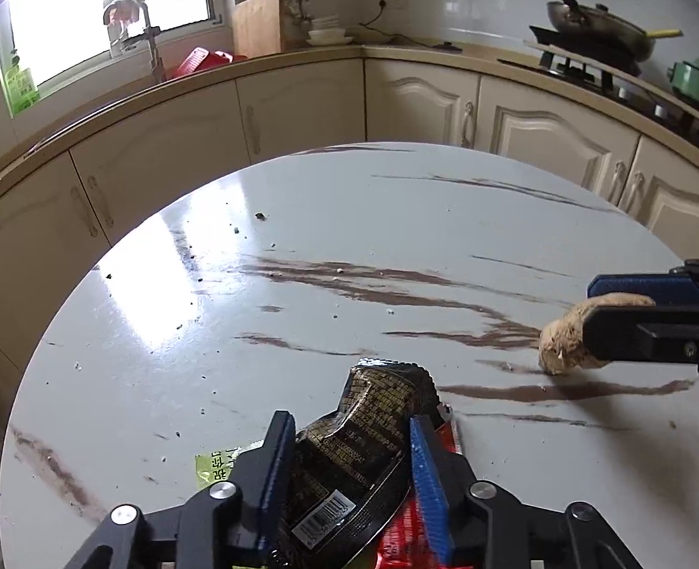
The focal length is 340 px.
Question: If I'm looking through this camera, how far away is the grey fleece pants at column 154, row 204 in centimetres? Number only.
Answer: not in frame

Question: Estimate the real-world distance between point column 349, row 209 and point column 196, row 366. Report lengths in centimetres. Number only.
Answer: 15.7

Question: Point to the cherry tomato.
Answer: no cherry tomato in this image

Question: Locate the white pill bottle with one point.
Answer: not in view

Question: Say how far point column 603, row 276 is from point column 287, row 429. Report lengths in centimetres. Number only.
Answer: 14.1

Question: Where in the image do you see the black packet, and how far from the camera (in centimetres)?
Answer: column 348, row 460, 10.0 centimetres

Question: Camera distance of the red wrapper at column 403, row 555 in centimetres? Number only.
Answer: 8.5

